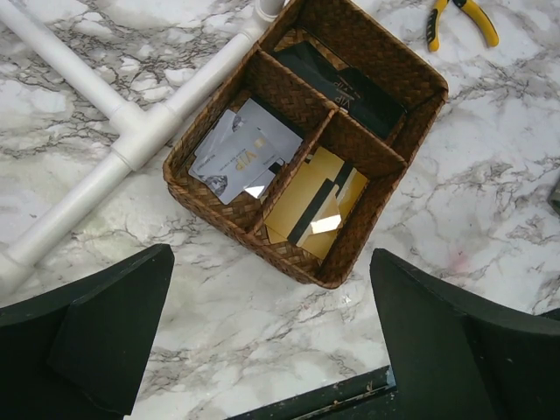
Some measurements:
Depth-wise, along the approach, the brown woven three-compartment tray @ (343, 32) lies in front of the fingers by 325 mm.
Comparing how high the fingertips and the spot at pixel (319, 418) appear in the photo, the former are higher.
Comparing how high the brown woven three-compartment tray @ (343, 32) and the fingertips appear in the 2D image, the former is higher.
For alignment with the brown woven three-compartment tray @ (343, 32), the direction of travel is right.
